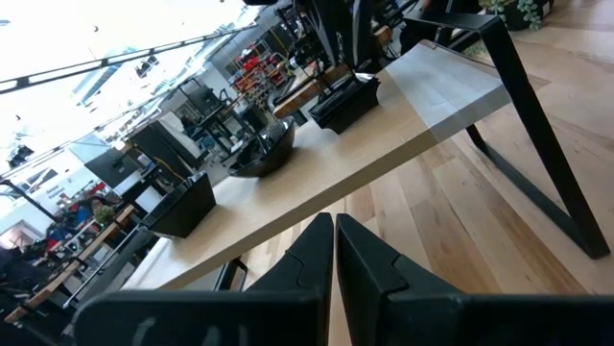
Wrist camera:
What is the true 3D distance from the spot at pixel (187, 164) to the spot at pixel (326, 195)?
A. 1485cm B. 714cm C. 3085cm D. 344cm
D.
Determine the distance from the spot at pixel (96, 227) to the spot at pixel (183, 212).
A. 234cm B. 333cm C. 679cm D. 476cm
B.
600cm — is the spot at pixel (187, 164) closer than that to the camera?
A. Yes B. No
A.
